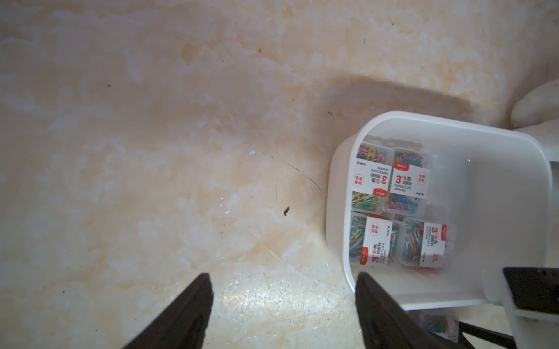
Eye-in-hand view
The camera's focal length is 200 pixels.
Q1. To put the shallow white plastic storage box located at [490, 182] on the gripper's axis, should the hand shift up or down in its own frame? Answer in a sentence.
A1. It's down.

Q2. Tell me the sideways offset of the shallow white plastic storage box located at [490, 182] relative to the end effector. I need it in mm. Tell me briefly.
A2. Should be 280 mm to the right.

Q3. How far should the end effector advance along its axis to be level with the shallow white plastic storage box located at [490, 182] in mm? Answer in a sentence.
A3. I'd say 166 mm.

